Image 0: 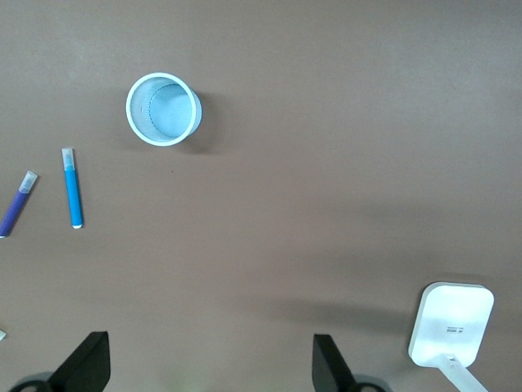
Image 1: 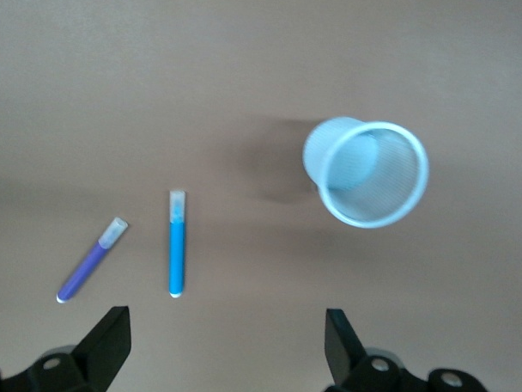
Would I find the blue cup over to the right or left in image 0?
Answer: left
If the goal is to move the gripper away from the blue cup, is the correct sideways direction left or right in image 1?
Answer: left
